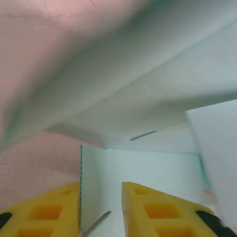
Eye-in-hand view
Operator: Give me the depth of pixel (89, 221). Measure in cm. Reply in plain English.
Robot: Maybe 9.4 cm.
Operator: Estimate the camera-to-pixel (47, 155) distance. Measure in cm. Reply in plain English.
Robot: 13.3 cm.
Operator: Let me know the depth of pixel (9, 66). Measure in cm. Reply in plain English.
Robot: About 13.2 cm from the camera.
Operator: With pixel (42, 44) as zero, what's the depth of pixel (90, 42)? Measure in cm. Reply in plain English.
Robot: That's about 3.7 cm.
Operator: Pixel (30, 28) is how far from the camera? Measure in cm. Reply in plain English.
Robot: Maybe 15.2 cm.
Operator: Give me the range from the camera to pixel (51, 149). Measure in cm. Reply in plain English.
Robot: I'd estimate 13.6 cm.
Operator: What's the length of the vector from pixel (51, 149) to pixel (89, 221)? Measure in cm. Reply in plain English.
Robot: About 6.2 cm apart.
